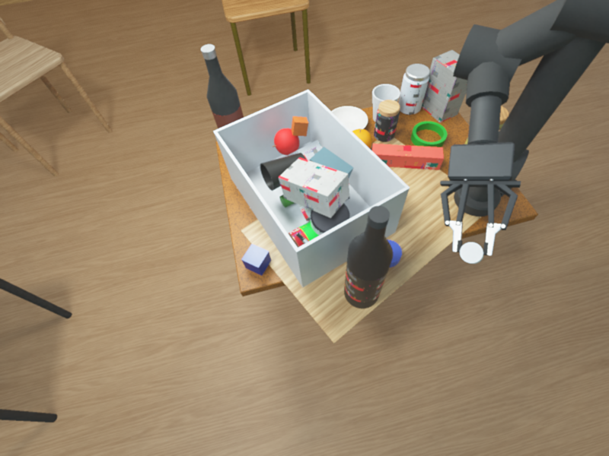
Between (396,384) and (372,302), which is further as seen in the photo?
(396,384)

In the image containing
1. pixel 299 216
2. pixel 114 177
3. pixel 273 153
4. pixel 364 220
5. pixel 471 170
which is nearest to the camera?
pixel 471 170

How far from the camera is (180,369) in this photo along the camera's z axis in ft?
4.08

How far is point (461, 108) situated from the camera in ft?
6.25

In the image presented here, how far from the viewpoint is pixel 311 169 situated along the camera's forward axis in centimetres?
70.4

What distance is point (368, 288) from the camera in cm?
61.3

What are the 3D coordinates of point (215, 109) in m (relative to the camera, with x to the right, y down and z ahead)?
(-0.222, -0.294, 0.834)

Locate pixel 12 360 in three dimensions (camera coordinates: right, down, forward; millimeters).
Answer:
(-1132, 515, 1300)

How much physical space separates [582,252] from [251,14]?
6.163ft

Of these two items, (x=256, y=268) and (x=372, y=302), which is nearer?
(x=372, y=302)

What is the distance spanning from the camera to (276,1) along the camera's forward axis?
1.75 m

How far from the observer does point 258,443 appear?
1107 mm

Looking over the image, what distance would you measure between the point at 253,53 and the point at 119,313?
1871 millimetres

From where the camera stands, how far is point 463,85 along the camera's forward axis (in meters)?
0.91

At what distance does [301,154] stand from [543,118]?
18.31 inches

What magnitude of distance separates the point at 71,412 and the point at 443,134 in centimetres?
154.7

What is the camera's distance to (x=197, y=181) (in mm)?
1732
